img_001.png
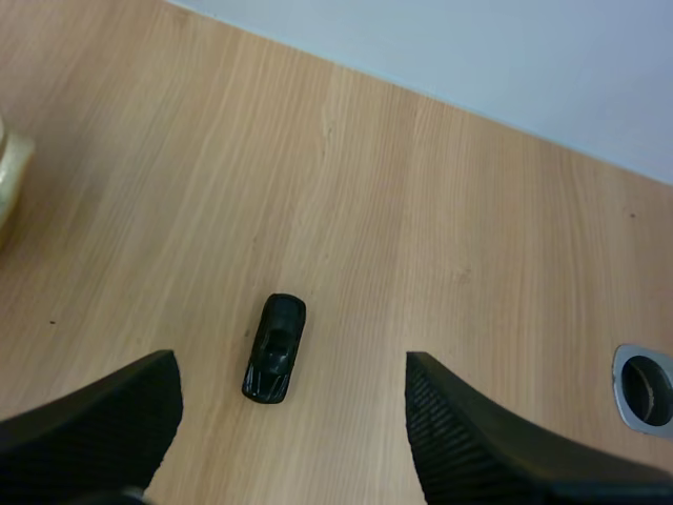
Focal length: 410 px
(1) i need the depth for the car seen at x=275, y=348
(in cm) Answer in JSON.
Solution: {"estimate_cm": 24.8}
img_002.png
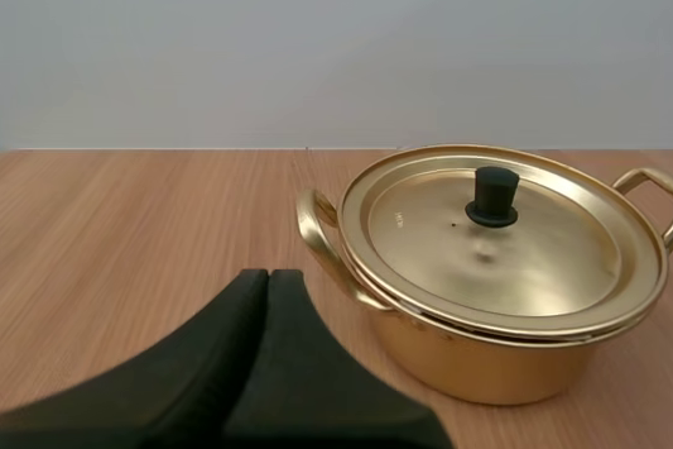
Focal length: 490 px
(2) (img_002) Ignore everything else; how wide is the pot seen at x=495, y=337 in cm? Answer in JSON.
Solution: {"estimate_cm": 15.6}
